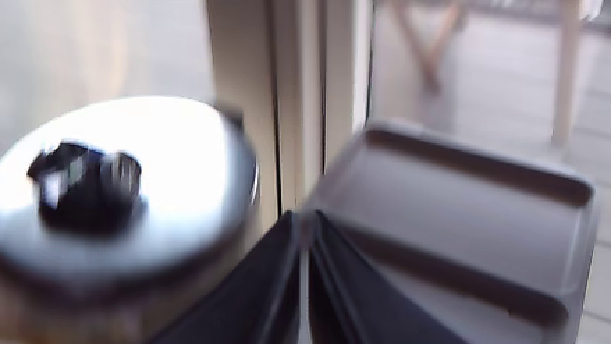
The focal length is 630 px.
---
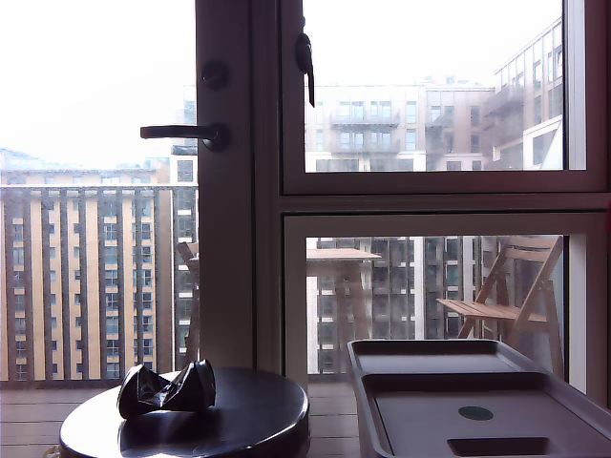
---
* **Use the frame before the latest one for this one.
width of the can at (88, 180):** 118 millimetres
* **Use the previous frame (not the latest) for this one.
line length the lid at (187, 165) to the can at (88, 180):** 120 millimetres
